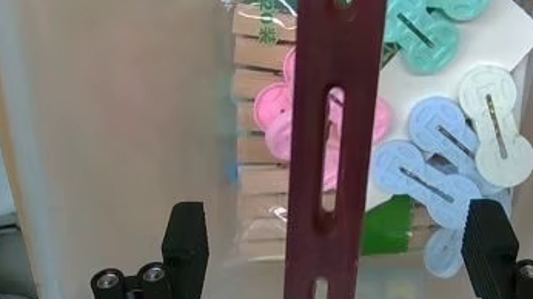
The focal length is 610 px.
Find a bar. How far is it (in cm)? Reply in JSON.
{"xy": [344, 19], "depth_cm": 11.8}
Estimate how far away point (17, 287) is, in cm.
112.7
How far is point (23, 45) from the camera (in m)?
0.167
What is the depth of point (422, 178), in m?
0.265
